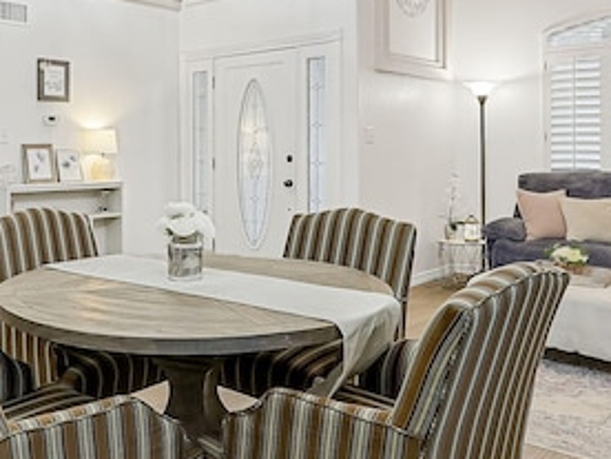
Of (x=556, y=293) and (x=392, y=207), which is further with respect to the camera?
(x=392, y=207)

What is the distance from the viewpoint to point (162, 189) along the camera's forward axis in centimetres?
647

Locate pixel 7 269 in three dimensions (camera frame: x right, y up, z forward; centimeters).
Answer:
(-124, -17, 270)

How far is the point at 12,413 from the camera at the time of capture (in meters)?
1.88

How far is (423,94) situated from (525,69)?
3.13 feet

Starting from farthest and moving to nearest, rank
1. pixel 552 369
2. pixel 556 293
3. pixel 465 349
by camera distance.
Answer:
pixel 552 369, pixel 556 293, pixel 465 349

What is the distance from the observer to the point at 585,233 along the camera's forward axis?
5.69 metres

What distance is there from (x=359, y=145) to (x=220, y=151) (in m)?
1.59

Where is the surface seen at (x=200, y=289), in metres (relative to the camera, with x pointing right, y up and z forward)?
(-0.35, -0.19, 2.25)

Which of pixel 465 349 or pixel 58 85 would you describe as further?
pixel 58 85

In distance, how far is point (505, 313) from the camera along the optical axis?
5.00 ft

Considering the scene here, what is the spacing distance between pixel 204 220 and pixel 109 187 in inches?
144

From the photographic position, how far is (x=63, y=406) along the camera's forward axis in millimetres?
1950

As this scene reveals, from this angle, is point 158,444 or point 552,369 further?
point 552,369

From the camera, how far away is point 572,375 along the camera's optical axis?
4093 mm

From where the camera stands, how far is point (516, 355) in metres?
1.68

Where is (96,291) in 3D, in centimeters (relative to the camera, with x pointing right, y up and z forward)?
(-69, -20, 218)

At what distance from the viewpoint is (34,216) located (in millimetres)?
2880

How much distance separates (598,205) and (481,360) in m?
4.59

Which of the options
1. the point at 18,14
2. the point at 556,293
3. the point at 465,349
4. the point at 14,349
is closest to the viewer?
the point at 465,349

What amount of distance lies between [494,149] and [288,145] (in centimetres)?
210

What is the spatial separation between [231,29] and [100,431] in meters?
5.51

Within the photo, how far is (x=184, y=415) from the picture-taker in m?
2.26
